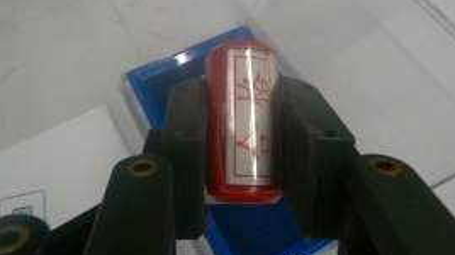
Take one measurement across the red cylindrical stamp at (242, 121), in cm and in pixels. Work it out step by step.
Physical span ≈ 4.1 cm
Endpoints: (241, 41), (243, 201)
Apparent span = √((243 - 241)² + (201 - 41)²) = 160 px
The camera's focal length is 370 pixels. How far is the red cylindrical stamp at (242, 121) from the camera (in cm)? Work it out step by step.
Depth = focal length · physical span / apparent span = 370 · 4.1 / 160 = 9.5 cm
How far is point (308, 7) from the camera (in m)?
0.211
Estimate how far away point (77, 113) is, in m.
0.223
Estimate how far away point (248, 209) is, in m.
0.181
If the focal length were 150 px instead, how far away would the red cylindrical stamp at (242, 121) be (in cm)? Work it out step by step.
Depth = focal length · physical span / apparent span = 150 · 4.1 / 160 = 3.8 cm
